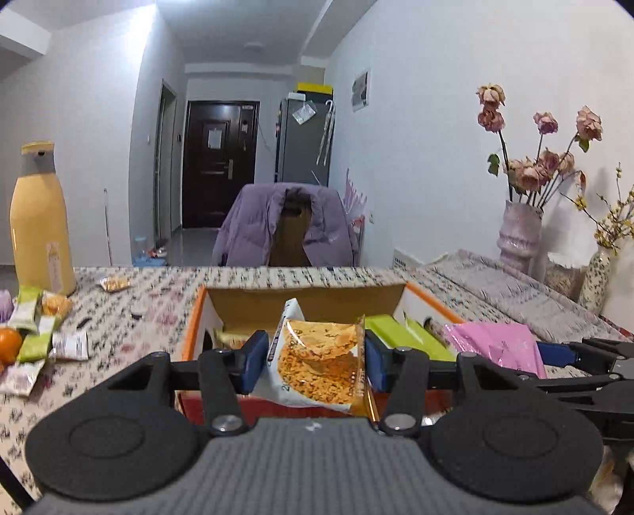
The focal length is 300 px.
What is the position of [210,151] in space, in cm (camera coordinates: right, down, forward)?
(-165.6, -179.9, 427.5)

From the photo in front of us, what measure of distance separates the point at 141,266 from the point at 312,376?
9.326 ft

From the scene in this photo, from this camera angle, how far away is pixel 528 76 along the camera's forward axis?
66.2cm

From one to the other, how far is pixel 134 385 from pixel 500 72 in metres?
1.293

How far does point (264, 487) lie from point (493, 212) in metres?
1.160

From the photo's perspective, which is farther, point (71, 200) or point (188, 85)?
point (188, 85)

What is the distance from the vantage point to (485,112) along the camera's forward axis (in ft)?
1.941

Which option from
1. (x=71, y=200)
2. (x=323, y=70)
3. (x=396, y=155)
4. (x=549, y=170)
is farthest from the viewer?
(x=323, y=70)

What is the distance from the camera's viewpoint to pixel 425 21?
3.816 ft

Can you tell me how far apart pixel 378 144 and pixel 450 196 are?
0.902m

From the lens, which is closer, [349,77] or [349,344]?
[349,344]

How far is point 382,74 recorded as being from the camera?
176.2 centimetres

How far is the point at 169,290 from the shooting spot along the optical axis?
1.780 ft

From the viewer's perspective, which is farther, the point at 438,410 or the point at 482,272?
the point at 482,272

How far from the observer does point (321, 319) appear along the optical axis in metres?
0.463

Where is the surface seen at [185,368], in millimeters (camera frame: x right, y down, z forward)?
(-46, 37, 94)

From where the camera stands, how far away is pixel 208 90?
389.2 centimetres

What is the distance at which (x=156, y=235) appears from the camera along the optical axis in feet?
10.896

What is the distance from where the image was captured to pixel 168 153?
11.436 ft

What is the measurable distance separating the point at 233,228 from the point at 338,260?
0.475 meters

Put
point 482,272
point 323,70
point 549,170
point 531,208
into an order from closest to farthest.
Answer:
point 549,170 → point 531,208 → point 482,272 → point 323,70

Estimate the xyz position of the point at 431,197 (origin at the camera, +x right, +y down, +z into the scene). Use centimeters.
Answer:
(57.6, -32.7, 135.8)

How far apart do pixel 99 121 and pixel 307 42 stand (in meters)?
2.458
